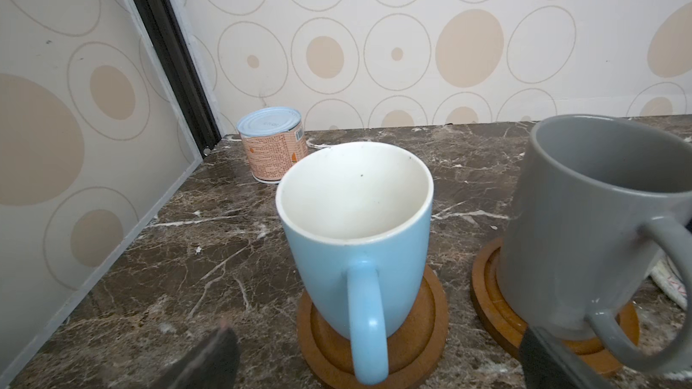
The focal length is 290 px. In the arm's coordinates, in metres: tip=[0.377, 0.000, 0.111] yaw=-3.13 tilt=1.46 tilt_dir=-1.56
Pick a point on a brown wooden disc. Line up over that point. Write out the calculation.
Brown wooden disc: pixel (502, 323)
Spot straight below the gripper: (383, 372)
Offset right in the picture ~ 0.080 m
Offset up in the picture ~ 0.061 m
Picture right, in the arm's axes = (cos(yaw), sin(yaw)) = (cos(-3.13), sin(-3.13)) = (-1.000, -0.012)
Picture up, in the arm's axes = (-sin(yaw), cos(yaw)) = (0.012, -1.000)
Move = offset right * picture right + offset up * picture up = 0.080 * (-1.000, -0.012) + 0.061 * (0.012, -1.000) = (-0.079, -0.062) m
Goal = tip + move = (0.377, 0.000) + (-0.079, -0.062) = (0.298, -0.062) m
Length of the move = sqrt((-0.079)**2 + (-0.062)**2) = 0.100 m
Lined up before moving (within 0.02 m)? 0.100 >= 0.02, so no
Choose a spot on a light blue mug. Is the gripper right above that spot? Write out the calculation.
Light blue mug: pixel (354, 195)
Spot straight below the gripper: (383, 372)
Offset right in the picture ~ -0.019 m
Offset up in the picture ~ 0.108 m
Picture right, in the arm's axes = (cos(yaw), sin(yaw)) = (cos(-3.13), sin(-3.13)) = (-1.000, -0.012)
Picture up, in the arm's axes = (-sin(yaw), cos(yaw)) = (0.012, -1.000)
Move = offset right * picture right + offset up * picture up = -0.019 * (-1.000, -0.012) + 0.108 * (0.012, -1.000) = (0.020, -0.108) m
Goal = tip + move = (0.377, 0.000) + (0.020, -0.108) = (0.397, -0.108) m
Length of the move = sqrt(0.020**2 + (-0.108)**2) = 0.110 m
Lined up (within 0.02 m)? 0.110 >= 0.02, so no
